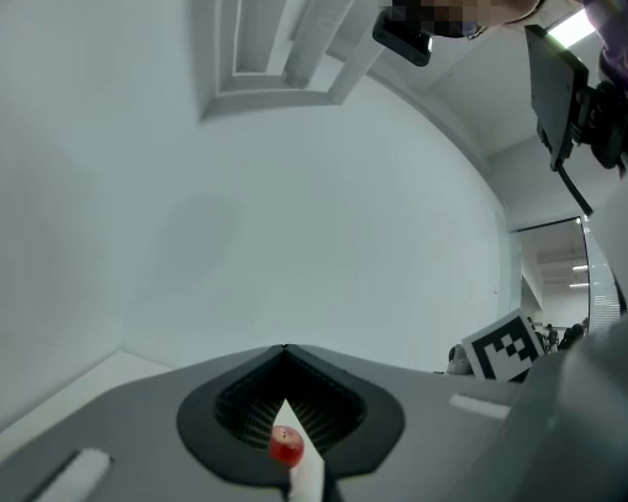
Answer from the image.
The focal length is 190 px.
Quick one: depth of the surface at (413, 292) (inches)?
31.9 in

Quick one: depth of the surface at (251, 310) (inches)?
20.5 in

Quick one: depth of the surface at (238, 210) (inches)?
21.7 in

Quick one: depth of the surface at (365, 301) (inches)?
27.2 in

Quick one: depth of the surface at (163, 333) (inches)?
15.9 in

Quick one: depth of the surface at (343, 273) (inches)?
26.3 in

